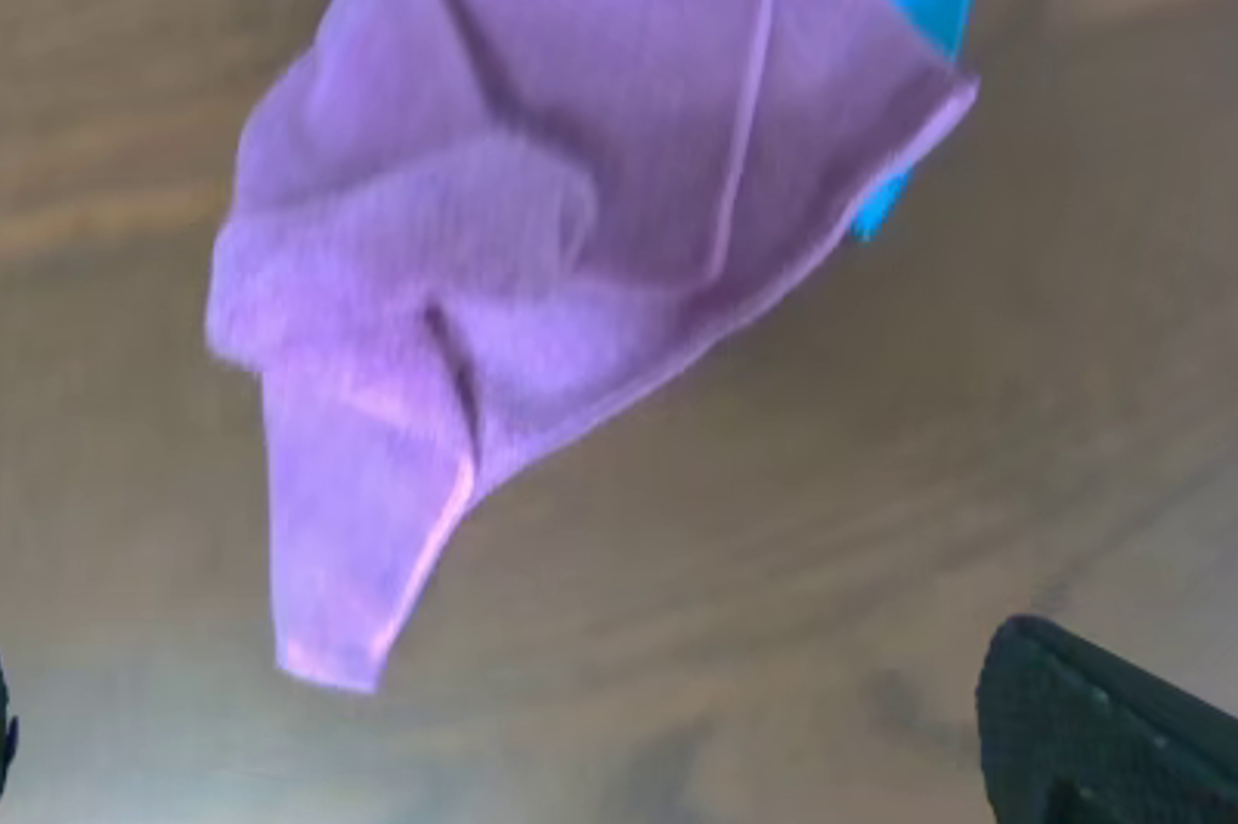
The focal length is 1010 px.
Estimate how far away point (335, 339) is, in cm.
27.7
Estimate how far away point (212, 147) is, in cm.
32.3
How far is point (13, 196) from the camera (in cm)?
31.9
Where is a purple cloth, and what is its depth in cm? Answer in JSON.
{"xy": [620, 82], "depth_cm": 30.8}
